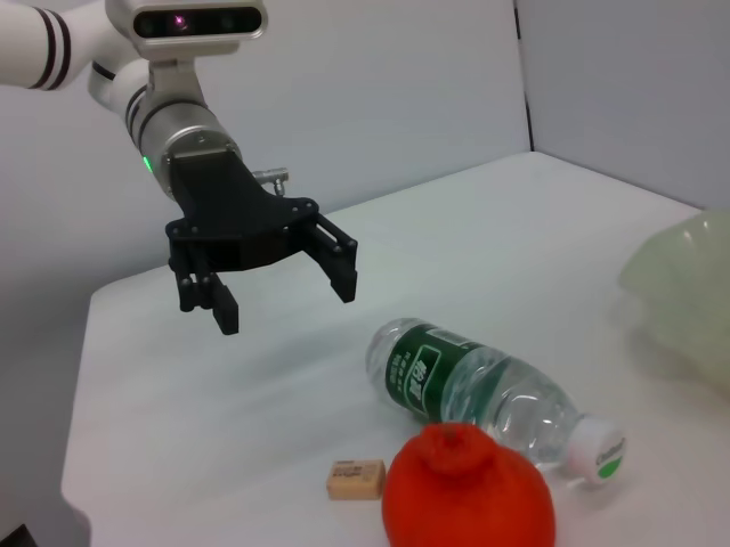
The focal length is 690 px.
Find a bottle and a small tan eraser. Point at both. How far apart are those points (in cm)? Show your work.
Bottle: pixel (449, 378), depth ≈ 41.7 cm
Small tan eraser: pixel (354, 479), depth ≈ 41.4 cm
Difference in the image plane ≈ 8.3 cm
Depth difference = 41.7 - 41.4 = 0.3 cm
Distance = √(difference in the image plane² + depth difference²) = √(8.3² + 0.3²) = 8.3 cm
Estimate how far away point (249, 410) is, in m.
0.530
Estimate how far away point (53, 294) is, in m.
0.855
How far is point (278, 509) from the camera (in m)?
0.425
